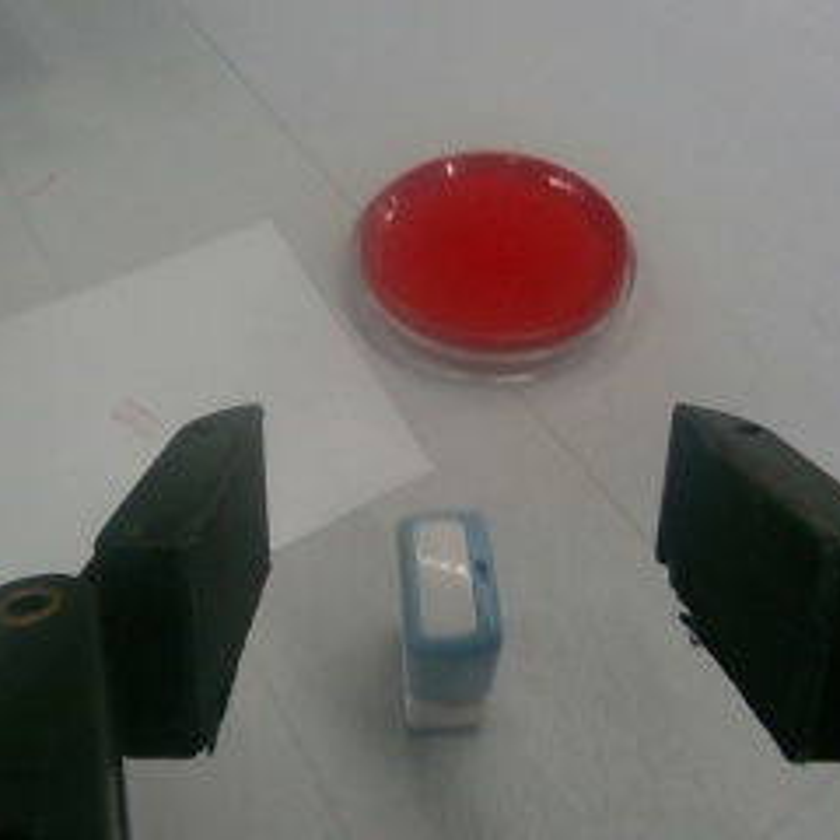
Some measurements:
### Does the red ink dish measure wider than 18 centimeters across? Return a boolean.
False

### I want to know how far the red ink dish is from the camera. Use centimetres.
About 21.7 centimeters.

